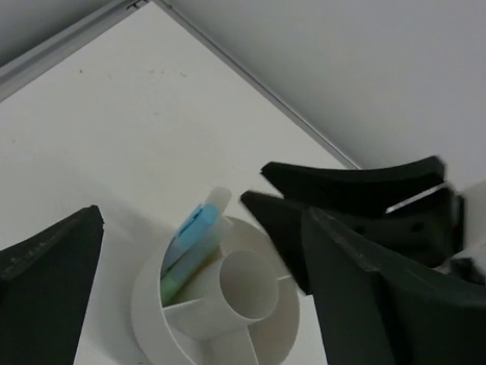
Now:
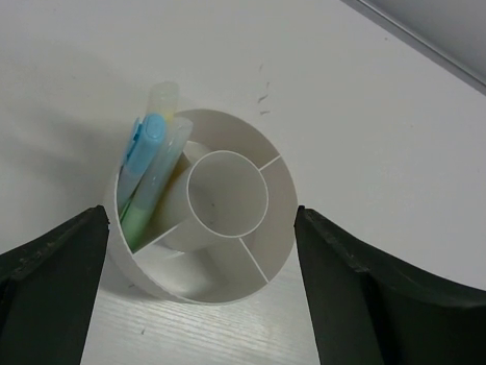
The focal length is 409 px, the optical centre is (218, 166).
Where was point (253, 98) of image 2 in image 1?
hidden
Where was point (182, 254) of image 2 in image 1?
[191, 343]
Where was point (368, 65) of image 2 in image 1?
hidden
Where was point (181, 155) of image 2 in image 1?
[217, 247]
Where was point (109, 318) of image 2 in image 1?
out of view
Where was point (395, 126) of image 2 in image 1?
hidden
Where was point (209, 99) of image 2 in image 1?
[234, 215]
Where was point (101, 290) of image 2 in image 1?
[115, 358]
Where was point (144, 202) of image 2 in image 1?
[179, 280]
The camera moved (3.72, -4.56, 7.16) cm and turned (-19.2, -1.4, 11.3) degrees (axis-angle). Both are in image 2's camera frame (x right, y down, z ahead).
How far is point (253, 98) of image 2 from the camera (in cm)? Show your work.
Same point in image 1: hidden, so can't triangulate
Depth ~ 46.5 cm
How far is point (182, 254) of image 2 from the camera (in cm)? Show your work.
Same point in image 1: (191, 343)
Lens distortion: small
With the camera's turn undone = (191, 343) rotated by (19.2, 1.4, -11.3) degrees = (222, 197)
Shift in y = 197 - 254 = -57 px
Pixels from centre = 197 - 166 = 31 px
Depth = (focal length * move down - pixels from centre * move ahead) / shift = (409 * (-4.56) - 31 * 7.16) / (-57) = (-1865.04 - 221.96) / (-57) = -2087 / (-57) = 36.6 cm
